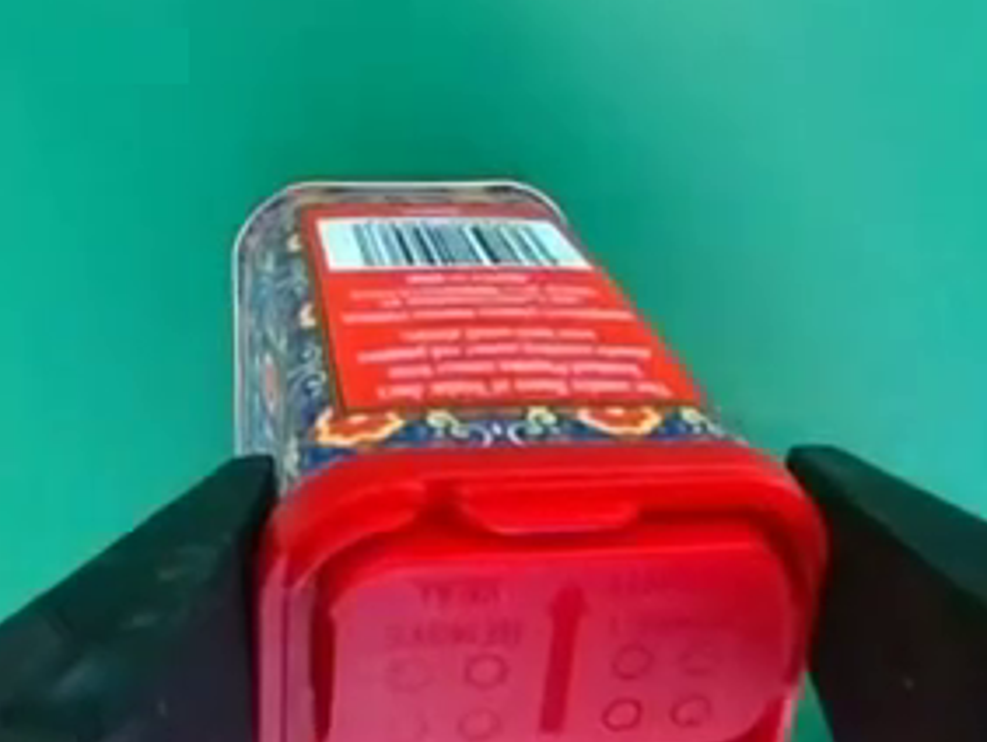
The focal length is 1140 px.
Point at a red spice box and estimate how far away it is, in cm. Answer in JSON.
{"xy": [540, 565], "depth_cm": 8.3}
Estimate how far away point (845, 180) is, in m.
0.177
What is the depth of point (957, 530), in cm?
8.4
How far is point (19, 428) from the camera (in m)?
0.190
